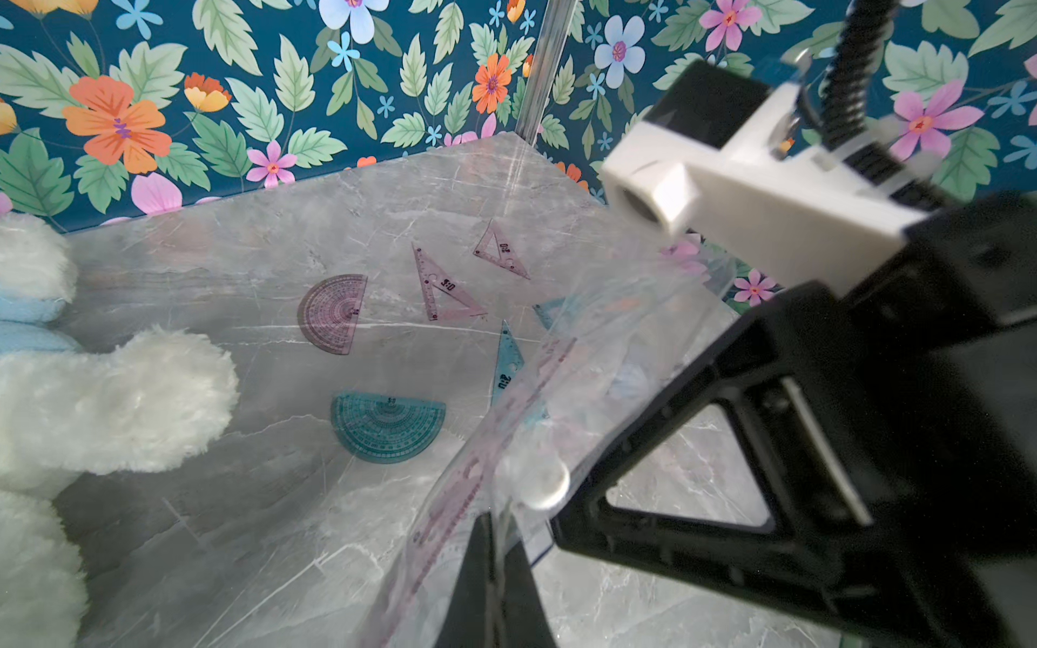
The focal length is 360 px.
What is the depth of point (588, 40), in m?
0.605
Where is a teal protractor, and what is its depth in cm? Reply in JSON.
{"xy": [386, 428], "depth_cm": 31.9}
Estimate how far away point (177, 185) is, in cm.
41.1
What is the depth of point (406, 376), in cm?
35.3
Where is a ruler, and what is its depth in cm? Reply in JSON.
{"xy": [430, 273], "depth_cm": 43.9}
